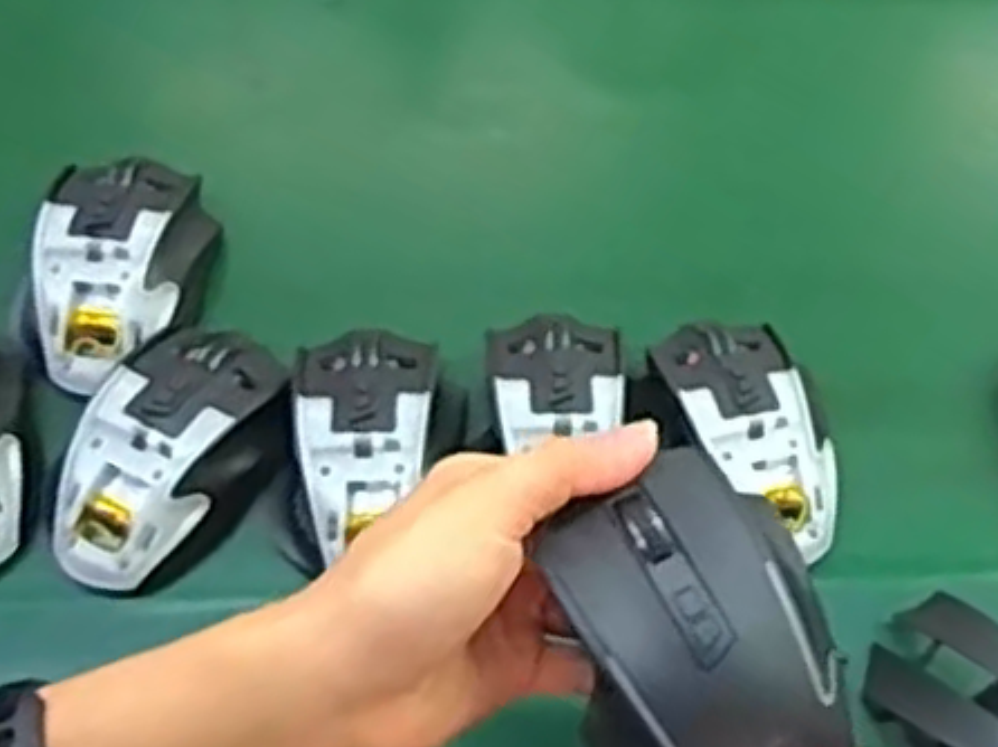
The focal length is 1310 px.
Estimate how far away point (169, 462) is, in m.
0.51
